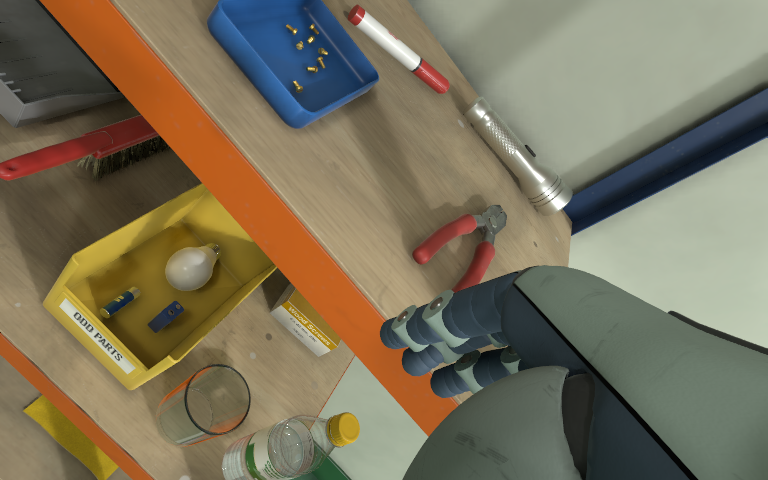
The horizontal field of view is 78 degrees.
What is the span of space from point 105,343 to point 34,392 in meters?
0.48

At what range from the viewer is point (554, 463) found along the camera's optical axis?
0.07m

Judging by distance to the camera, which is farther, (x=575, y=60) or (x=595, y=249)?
(x=595, y=249)

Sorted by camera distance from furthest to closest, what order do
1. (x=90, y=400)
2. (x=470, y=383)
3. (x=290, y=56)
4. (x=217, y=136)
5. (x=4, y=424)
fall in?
(x=4, y=424) → (x=90, y=400) → (x=290, y=56) → (x=217, y=136) → (x=470, y=383)

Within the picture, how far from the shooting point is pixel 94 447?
87.3cm

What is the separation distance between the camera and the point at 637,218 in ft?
2.17

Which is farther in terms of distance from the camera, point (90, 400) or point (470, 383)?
point (90, 400)

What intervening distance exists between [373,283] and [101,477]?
2.787 ft

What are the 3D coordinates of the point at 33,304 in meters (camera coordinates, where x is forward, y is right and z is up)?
(0.540, -0.398, -0.073)

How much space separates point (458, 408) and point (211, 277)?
0.69 metres

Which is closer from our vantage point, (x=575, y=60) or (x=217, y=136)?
(x=217, y=136)

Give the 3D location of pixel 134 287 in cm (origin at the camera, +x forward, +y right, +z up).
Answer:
(61.2, -32.1, -6.1)

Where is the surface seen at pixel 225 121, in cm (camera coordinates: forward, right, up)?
(27.6, -9.2, 6.9)

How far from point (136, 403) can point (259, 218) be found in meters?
0.41

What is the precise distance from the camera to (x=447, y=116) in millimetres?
528

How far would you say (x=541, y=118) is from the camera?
646 mm

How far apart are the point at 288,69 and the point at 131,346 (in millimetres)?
429

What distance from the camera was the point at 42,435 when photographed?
831 mm

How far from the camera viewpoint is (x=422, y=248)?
0.34m

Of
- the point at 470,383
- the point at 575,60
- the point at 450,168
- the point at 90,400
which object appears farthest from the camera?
the point at 575,60

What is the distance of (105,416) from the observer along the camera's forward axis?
53.9 cm

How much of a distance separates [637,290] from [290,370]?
21.31 inches

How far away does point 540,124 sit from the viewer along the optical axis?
650mm
